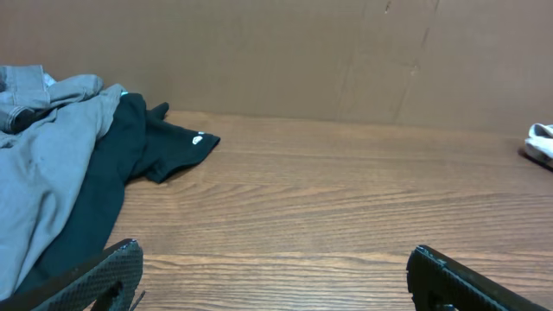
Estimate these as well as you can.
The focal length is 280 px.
The forward offset of the grey garment near (x=43, y=180) from the gripper's fingertips along the approach axis is 18.4 cm.
To center on the grey garment near (x=43, y=180), the arm must translate left.
